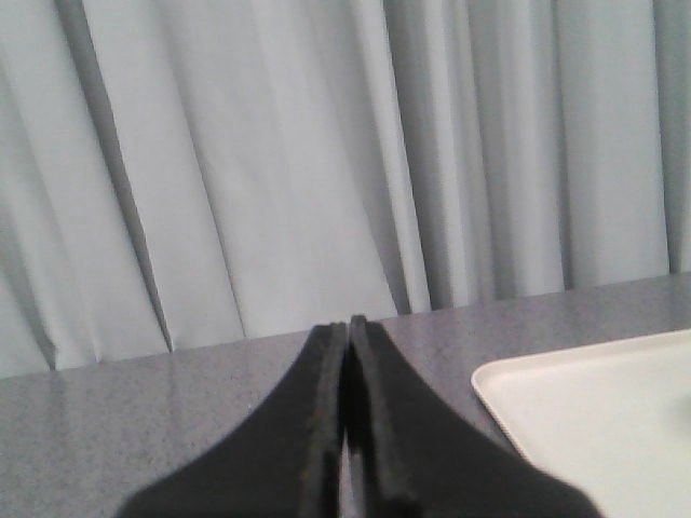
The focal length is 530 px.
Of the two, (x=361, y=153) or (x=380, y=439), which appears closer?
(x=380, y=439)

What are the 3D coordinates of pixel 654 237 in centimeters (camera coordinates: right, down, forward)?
(38.4, 0.4, 66.5)

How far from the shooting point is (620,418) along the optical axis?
36.6 centimetres

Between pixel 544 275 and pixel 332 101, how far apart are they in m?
0.339

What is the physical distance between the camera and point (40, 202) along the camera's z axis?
609 millimetres

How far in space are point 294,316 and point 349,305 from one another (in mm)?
69

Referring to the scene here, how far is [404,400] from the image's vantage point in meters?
0.079

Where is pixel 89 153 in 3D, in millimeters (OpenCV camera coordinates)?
(-287, -91, 595)

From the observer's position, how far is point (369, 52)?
60.9 cm

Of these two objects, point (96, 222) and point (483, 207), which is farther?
point (483, 207)

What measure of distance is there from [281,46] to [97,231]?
11.59 inches

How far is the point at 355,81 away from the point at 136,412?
0.425 meters

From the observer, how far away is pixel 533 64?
0.626m

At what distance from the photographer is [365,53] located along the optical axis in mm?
613

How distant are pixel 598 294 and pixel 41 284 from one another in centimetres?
65.5

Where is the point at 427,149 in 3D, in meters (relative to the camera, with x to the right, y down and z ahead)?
(0.100, -0.106, 0.655)

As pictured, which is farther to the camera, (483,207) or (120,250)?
(483,207)

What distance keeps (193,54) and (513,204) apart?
422 millimetres

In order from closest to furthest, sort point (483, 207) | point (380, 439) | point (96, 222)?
1. point (380, 439)
2. point (96, 222)
3. point (483, 207)

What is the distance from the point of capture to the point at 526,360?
454 mm

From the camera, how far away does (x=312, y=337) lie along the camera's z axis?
0.107 meters

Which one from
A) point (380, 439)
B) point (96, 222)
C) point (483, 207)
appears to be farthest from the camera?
point (483, 207)

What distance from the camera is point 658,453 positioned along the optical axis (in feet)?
1.059
